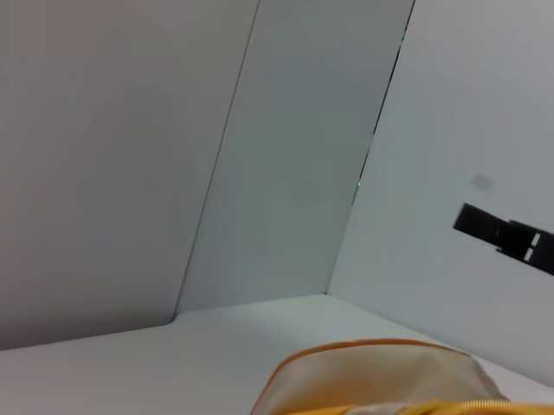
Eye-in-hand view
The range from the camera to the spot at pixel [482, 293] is 83cm.
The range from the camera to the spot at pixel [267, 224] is 74cm.
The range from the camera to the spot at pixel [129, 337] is 52cm.
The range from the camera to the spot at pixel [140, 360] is 48cm.
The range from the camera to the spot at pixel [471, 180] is 85cm.
